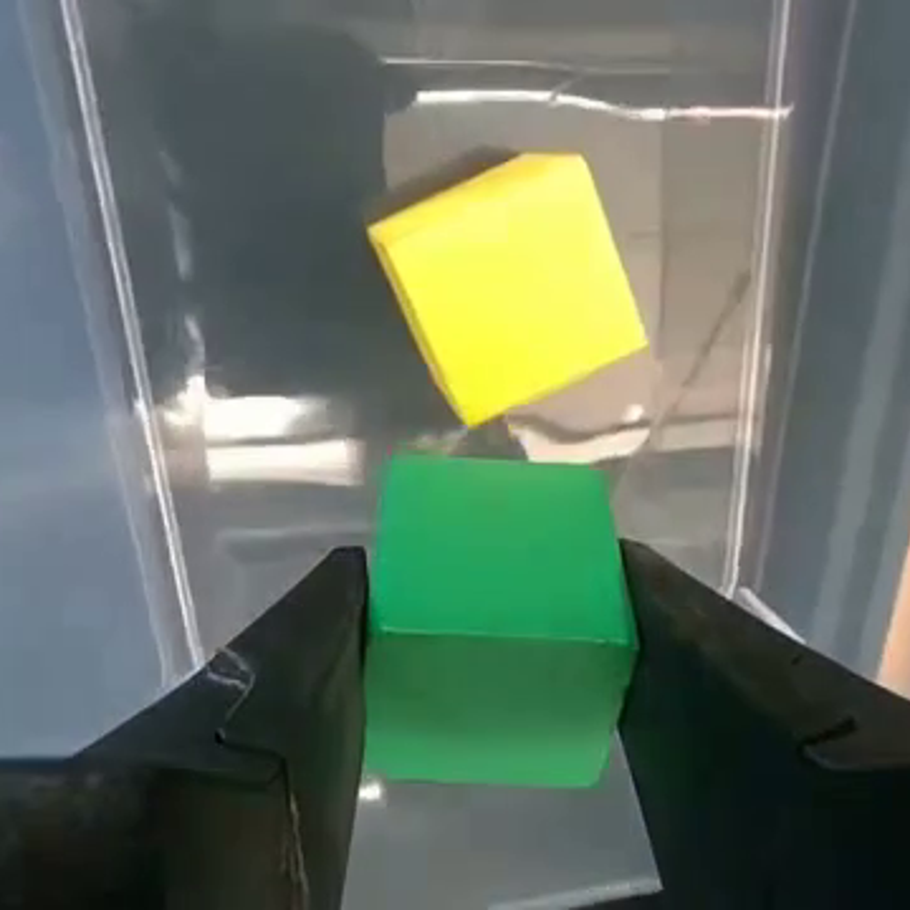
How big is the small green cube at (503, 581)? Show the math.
True span ≈ 4.0 cm
Edges: (495, 782), (508, 461)
Apparent span = sqrt((508 - 495)^2 + (782 - 461)^2) = 321 px
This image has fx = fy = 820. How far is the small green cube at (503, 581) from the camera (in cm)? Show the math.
Depth = focal length * true span / apparent span = 820 * 4.0 / 321 = 10.2 cm
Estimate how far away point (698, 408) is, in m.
0.18
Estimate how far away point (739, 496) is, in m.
0.19
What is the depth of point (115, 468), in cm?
17.2
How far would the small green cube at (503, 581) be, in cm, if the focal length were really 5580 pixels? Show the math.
Depth = focal length * true span / apparent span = 5580 * 4.0 / 321 = 69.5 cm
